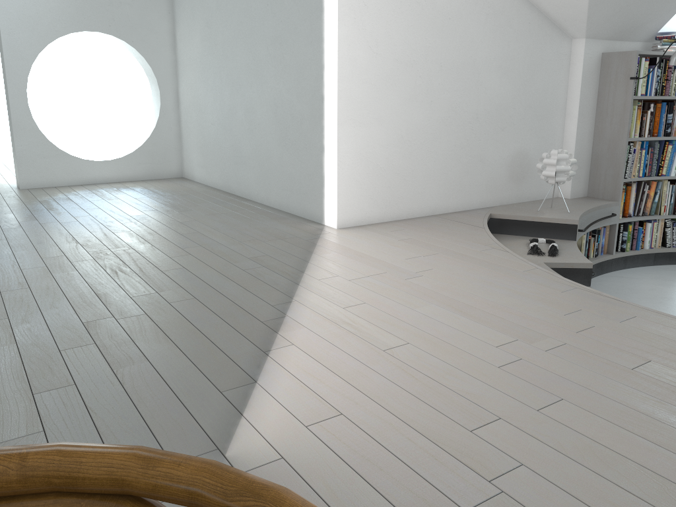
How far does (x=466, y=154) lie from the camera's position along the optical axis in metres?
4.94

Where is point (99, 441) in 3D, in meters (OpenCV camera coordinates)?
(-0.68, 0.59, 1.67)

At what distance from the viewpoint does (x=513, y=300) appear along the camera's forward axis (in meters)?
2.83

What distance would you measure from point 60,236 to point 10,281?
3.39 feet

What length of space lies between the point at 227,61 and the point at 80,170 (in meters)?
2.17

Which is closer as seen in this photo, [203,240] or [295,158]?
[203,240]

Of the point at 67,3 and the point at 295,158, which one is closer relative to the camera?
the point at 295,158

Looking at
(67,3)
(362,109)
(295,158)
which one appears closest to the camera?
(362,109)

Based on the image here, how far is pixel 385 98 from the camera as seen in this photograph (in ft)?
14.3

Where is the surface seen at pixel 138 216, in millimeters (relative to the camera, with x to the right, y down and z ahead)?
(-1624, -161, 4776)

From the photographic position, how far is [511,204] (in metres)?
5.36

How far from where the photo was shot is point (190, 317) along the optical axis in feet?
8.53

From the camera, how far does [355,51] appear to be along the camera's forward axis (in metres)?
4.13

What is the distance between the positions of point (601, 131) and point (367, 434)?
4833 mm

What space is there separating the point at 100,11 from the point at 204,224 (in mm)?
3245

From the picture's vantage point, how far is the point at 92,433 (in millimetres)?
1709

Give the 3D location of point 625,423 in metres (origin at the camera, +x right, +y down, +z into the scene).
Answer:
(0.87, 0.57, 1.77)

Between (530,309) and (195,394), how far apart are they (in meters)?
1.58

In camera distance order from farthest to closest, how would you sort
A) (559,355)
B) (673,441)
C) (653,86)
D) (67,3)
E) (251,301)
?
1. (67,3)
2. (653,86)
3. (251,301)
4. (559,355)
5. (673,441)

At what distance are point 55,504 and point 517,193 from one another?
212 inches

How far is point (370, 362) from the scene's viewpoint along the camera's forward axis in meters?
2.17

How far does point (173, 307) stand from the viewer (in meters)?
2.73

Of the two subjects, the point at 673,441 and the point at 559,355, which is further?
the point at 559,355
